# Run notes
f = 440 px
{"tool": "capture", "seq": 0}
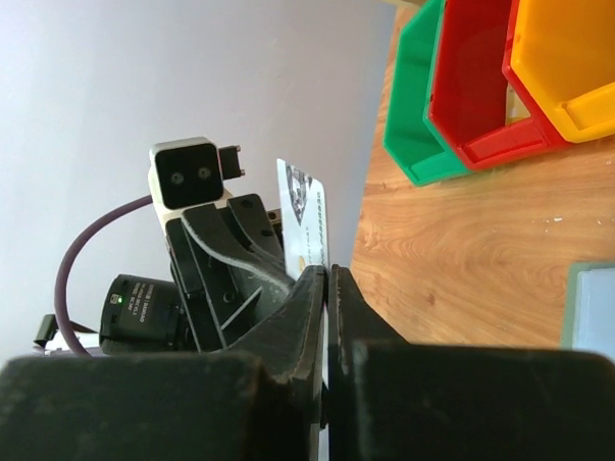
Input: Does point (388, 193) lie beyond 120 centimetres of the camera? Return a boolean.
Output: false
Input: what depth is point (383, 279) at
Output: 64.4 centimetres from the camera.
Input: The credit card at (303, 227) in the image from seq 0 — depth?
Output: I'd estimate 16.0 centimetres.
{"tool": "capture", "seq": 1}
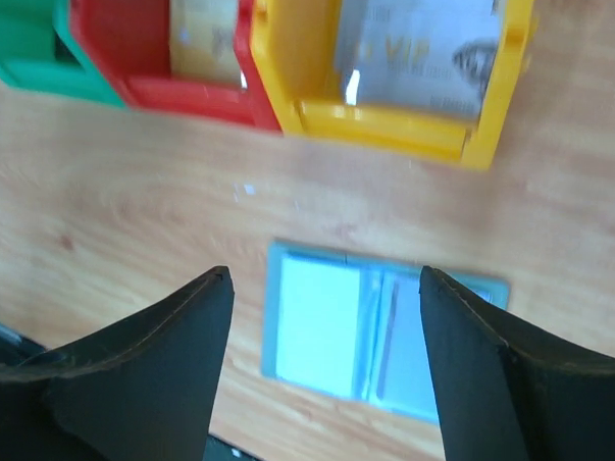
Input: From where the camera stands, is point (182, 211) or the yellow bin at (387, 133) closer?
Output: Going with the yellow bin at (387, 133).
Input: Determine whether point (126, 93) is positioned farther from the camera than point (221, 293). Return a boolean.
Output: true
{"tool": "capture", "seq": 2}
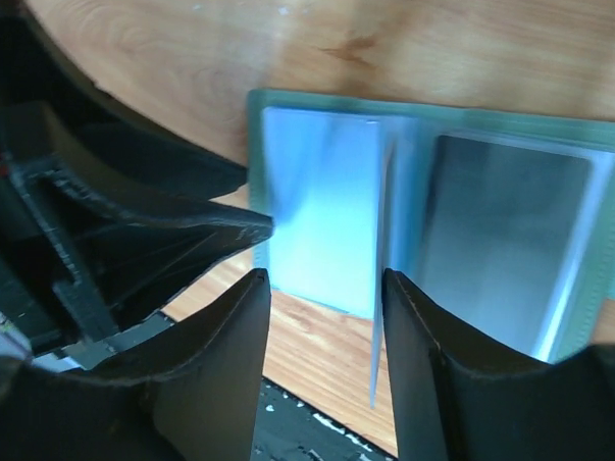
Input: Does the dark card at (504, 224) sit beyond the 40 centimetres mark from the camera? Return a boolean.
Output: false
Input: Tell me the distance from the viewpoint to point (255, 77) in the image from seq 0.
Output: 82.5 centimetres, roughly.
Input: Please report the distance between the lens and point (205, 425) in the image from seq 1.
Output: It's 12.0 centimetres away.
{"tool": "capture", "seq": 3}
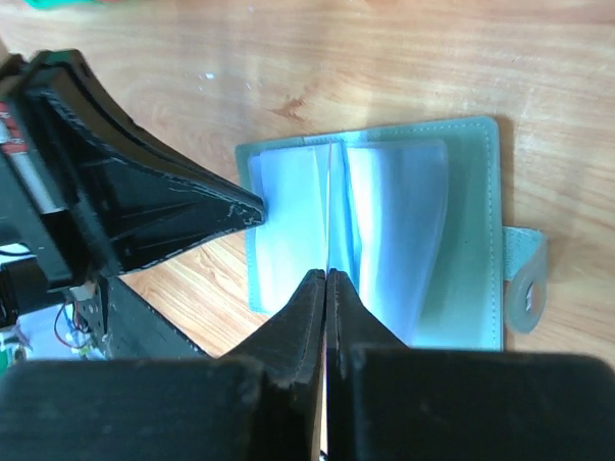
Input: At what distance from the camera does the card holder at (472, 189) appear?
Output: About 16.7 centimetres from the camera.
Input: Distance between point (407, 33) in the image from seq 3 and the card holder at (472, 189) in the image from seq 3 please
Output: About 7.0 centimetres.
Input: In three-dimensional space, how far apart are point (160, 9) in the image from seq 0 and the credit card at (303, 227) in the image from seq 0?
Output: Around 79.2 centimetres, point to point.
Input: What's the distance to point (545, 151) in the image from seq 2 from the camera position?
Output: Around 14.7 centimetres.
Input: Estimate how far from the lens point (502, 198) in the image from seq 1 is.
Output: 25.0 centimetres from the camera.
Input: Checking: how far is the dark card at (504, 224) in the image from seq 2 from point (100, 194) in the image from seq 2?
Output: I'd say 13.6 centimetres.
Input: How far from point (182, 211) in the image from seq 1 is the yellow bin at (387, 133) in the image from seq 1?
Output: 18.3 centimetres or so.
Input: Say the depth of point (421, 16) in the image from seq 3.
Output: It's roughly 17.2 centimetres from the lens.
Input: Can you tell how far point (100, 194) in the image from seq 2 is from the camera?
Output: Its depth is about 11.7 centimetres.
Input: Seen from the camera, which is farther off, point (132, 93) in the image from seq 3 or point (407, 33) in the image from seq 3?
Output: Farther: point (132, 93) in the image from seq 3
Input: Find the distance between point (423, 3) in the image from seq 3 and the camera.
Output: The camera is 17.0 centimetres from point (423, 3) in the image from seq 3.
